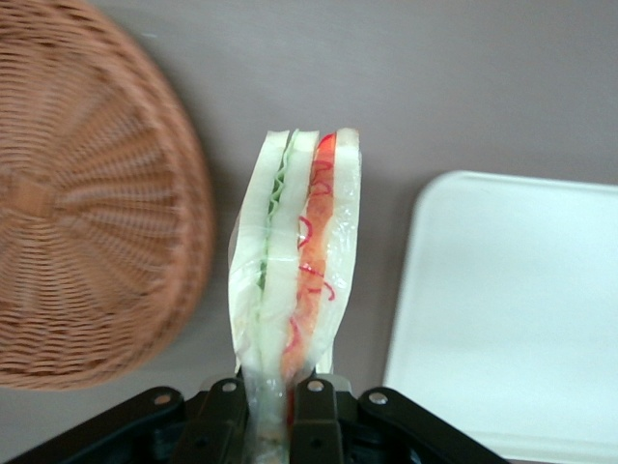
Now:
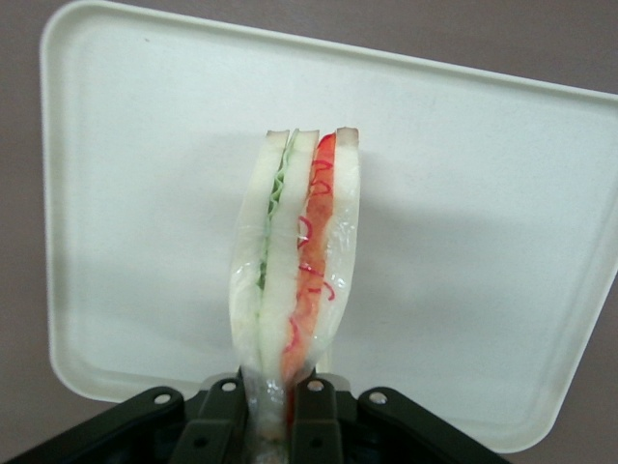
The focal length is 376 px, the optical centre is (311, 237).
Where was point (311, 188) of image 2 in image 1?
moved
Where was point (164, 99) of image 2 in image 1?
[492, 228]
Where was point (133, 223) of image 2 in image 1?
[451, 318]
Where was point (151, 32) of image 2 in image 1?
[491, 183]
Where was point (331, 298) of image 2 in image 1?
moved
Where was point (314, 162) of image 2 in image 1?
moved
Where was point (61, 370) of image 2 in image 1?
hidden
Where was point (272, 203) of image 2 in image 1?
moved
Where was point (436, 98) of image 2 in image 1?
out of view
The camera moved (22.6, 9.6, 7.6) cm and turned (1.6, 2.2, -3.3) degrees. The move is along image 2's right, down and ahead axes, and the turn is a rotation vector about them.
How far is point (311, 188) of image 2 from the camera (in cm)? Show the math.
In image 1: it moved, so can't triangulate
Estimated depth ≈ 14.8 cm
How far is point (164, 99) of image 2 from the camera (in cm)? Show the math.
In image 1: (492, 228)
Lens distortion: small
Corrected for the turn = (492, 228) rotated by (-1.6, -2.2, 3.3) degrees = (474, 248)
Shift in x = 474 − 164 = 310 px
Pixels from centre = 474 − 311 = 163 px
Depth = (focal length × move right − pixels from centre × move ahead) / shift = (376 × 22.6 − 163 × 7.6) / 310 = (8497.6 − 1238.8) / 310 = 7258.8 / 310 = 23.4 cm
